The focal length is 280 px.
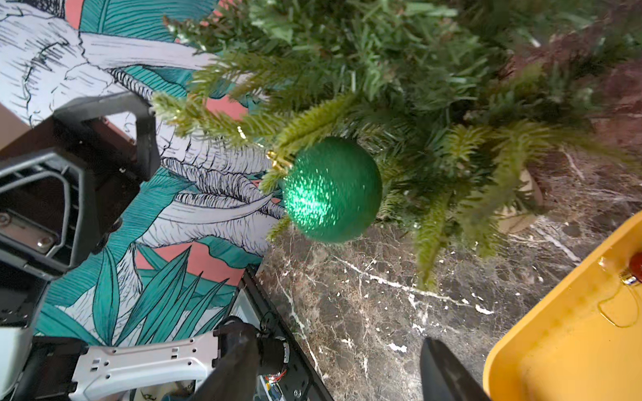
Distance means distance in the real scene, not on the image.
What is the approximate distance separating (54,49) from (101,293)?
0.483 meters

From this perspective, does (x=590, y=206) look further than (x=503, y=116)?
Yes

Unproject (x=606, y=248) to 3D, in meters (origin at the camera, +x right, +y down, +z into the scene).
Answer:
(0.245, 0.038, 0.225)

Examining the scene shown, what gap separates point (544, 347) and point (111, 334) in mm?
886

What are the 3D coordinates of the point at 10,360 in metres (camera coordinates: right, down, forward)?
(-0.299, 0.144, 0.282)

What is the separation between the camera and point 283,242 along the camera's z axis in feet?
2.425

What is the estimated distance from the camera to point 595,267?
0.234 meters

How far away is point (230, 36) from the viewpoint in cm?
15.1

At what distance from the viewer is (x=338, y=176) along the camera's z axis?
0.132 metres

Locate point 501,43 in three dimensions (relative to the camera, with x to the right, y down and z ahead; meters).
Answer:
(0.103, -0.084, 0.152)

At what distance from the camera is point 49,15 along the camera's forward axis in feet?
1.647

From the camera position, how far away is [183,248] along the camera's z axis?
73.8cm

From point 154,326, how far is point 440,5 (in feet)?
2.961

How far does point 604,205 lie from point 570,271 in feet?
0.244

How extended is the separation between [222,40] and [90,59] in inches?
22.72

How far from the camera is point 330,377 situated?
48.2 cm

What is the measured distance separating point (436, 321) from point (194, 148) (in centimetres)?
61.9

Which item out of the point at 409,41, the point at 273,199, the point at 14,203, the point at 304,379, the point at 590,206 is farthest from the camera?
the point at 273,199

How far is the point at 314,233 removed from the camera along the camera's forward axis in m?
0.142

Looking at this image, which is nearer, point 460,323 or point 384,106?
point 384,106

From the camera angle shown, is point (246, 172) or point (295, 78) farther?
point (246, 172)

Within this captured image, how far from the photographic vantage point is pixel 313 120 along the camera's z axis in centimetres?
13.4

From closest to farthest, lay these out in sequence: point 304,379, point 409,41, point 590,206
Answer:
point 409,41
point 590,206
point 304,379
